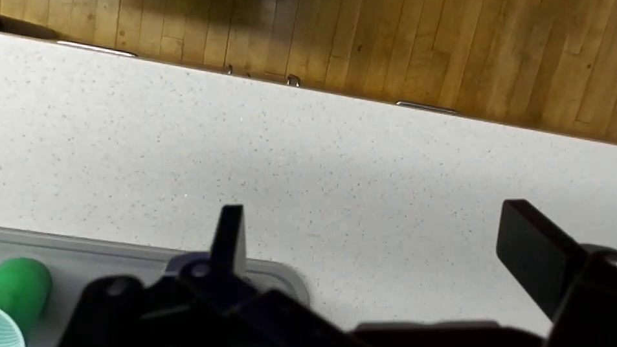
is pixel (395,52) more distant from the lens than pixel (544,163)
Write 1 for yes and 0 for no.
1

Which is nearer to us in this shot, pixel (569,112) or pixel (514,236)?
pixel (514,236)

What's the depth of pixel (489,28) in this frame (meters)? Digits only.
1.42

From the camera, how far is pixel (349,81) (meters)? Digits only.
1.39

What is the Euclidean distance between pixel (489,28) and pixel (395,52) (meters)? Digits only.
0.29

How far into the scene is pixel (317,284), counting from the camera (meters)? Digits only.
0.56

Q: distance between pixel (544,163) and pixel (514,236) (meters)? Digits only.
0.46

